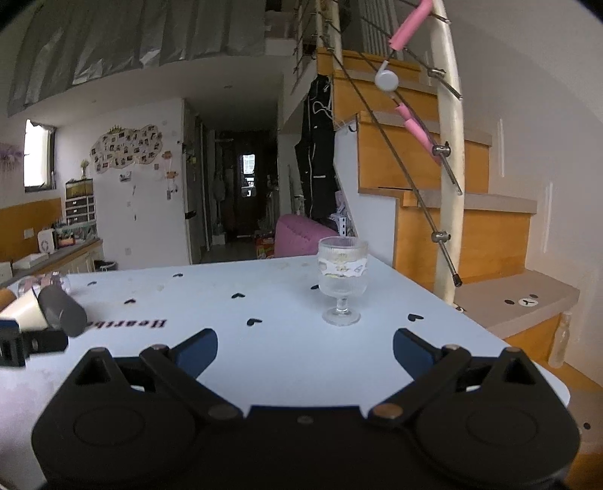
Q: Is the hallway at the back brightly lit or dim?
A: The hallway at the back is dim, much darker than the table area.
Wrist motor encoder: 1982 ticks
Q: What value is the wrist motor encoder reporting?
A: 1982 ticks
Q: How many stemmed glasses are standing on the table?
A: There is one stemmed glass on the table.
Q: Depth to the wooden staircase at column 493, row 242, please. Use millimetres.
A: about 710 mm
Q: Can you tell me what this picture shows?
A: It shows the inside of a home from behind a dark gripper, with a clear stemmed glass on a pale table, a staircase on the right and a hallway in the background.
